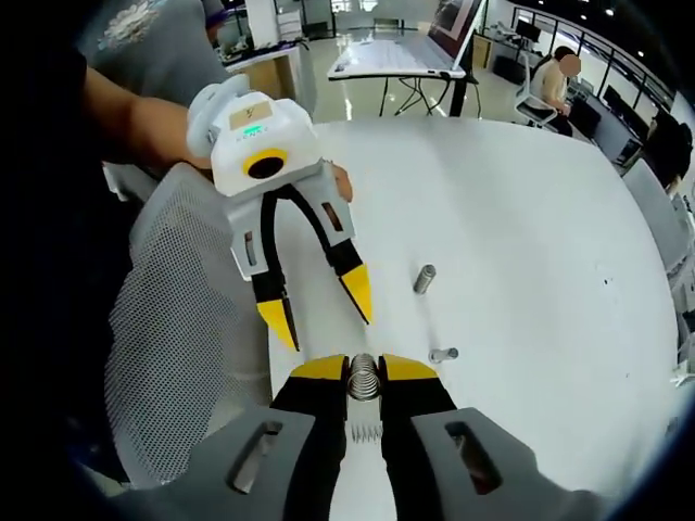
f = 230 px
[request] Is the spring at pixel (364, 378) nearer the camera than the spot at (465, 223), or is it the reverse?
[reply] The spring at pixel (364, 378).
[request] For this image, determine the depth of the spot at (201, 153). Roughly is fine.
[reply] About 11 centimeters.
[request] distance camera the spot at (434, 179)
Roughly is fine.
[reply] About 36 centimeters.
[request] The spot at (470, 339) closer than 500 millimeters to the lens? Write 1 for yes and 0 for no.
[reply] 1
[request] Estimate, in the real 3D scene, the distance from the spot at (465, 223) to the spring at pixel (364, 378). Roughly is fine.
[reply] About 29 centimeters.
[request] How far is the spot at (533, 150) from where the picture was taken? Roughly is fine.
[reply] About 42 centimeters.
